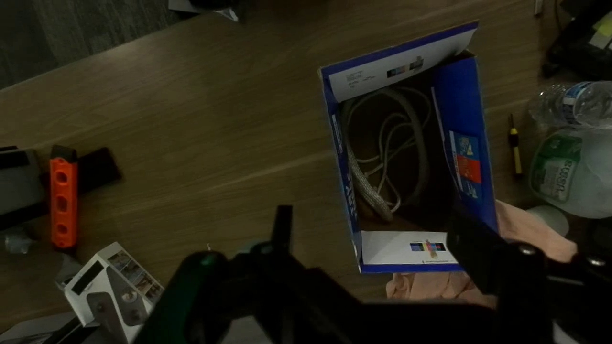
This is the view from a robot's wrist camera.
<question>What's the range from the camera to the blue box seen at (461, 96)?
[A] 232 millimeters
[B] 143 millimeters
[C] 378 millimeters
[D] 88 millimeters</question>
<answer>C</answer>
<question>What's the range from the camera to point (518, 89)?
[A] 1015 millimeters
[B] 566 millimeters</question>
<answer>B</answer>
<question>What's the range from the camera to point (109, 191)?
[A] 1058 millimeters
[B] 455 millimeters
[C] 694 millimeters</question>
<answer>C</answer>
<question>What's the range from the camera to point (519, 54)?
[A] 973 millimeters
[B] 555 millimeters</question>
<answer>B</answer>
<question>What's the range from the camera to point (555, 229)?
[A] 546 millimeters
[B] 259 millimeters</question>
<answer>A</answer>
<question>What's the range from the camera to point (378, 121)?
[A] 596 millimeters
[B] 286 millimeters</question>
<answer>A</answer>
